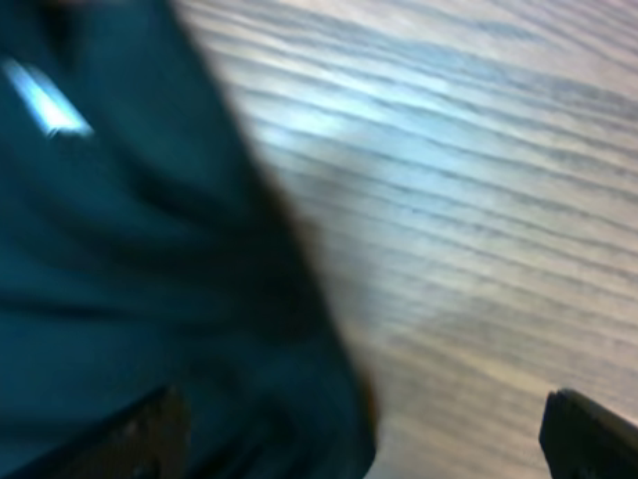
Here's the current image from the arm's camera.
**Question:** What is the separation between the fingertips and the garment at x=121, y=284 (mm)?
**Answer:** 113

